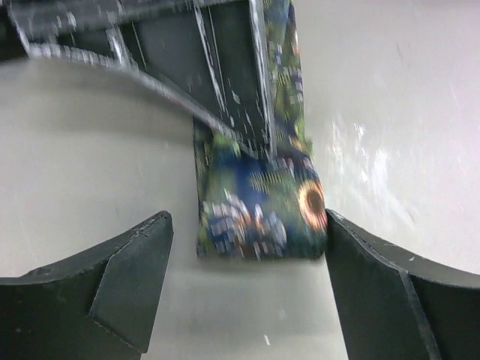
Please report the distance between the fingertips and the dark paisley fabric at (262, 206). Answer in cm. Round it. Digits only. 2
